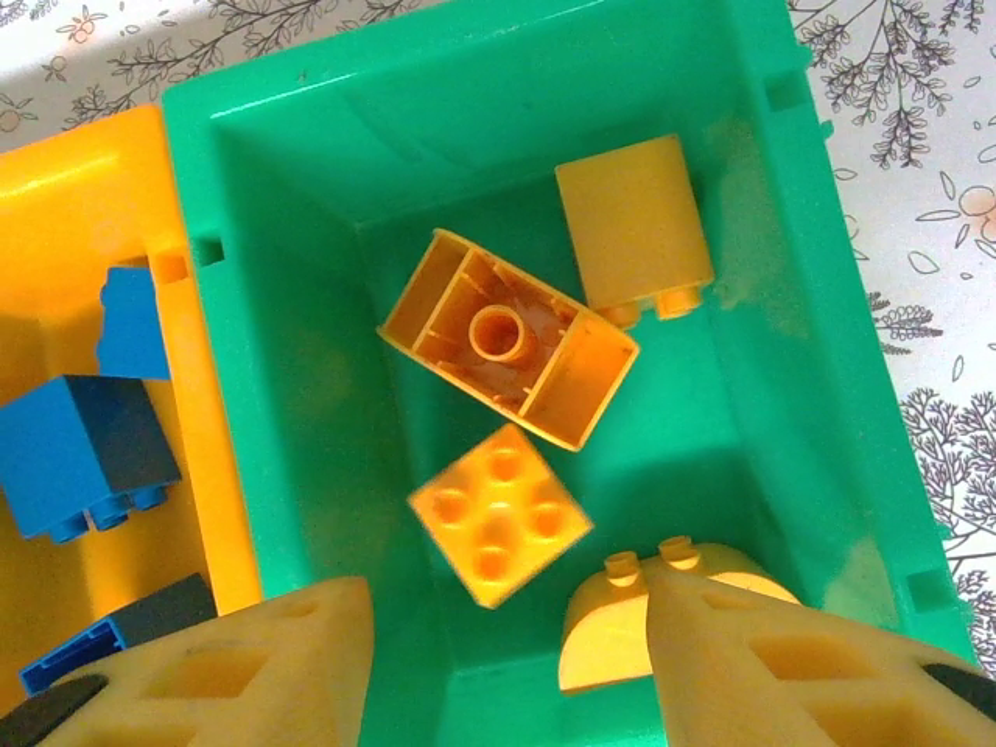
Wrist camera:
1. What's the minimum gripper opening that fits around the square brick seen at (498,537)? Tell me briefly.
Somewhere near 1.2 inches.
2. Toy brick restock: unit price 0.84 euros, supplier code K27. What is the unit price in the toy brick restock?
0.84 euros
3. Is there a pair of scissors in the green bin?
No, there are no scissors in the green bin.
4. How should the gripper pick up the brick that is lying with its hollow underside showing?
Grip it across its two long outer sides.
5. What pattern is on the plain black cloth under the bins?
It's white, with a plant pattern.
